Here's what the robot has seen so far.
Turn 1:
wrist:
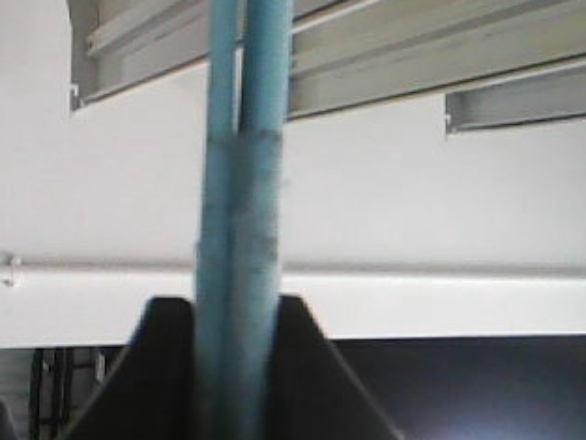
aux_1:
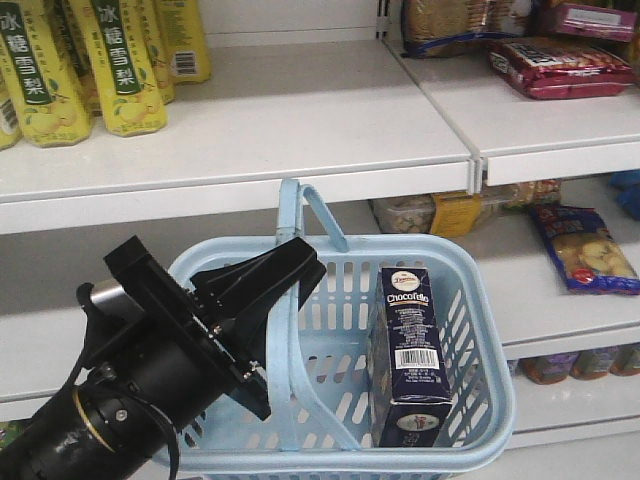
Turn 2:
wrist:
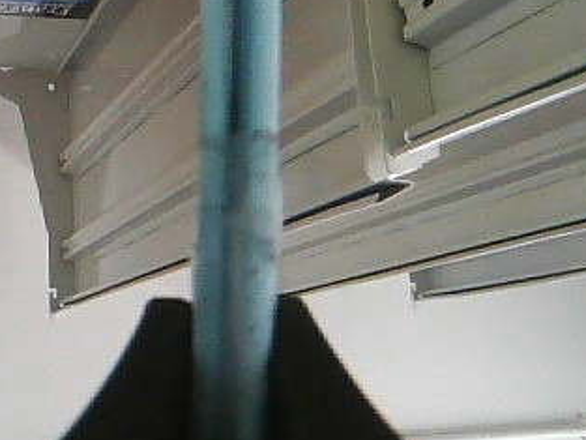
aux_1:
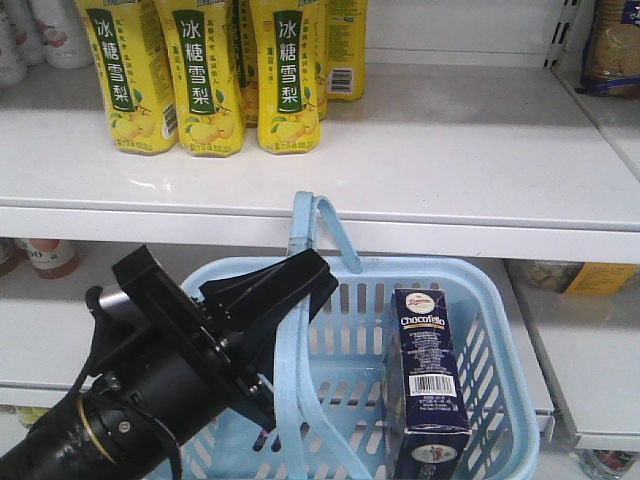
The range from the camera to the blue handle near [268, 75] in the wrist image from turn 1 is 0.10 meters.
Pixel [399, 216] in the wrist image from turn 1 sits 1.74 meters from the camera.
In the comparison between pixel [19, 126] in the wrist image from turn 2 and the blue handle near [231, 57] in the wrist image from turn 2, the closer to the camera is the blue handle near [231, 57] in the wrist image from turn 2.
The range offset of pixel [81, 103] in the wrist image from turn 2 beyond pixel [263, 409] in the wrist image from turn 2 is 1.16 meters.
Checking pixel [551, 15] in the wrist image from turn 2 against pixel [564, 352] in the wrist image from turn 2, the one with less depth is pixel [551, 15] in the wrist image from turn 2.
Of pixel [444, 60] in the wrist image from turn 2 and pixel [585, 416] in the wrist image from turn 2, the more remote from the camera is pixel [585, 416] in the wrist image from turn 2.
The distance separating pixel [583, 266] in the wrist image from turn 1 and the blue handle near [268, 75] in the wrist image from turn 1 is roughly 1.91 meters.
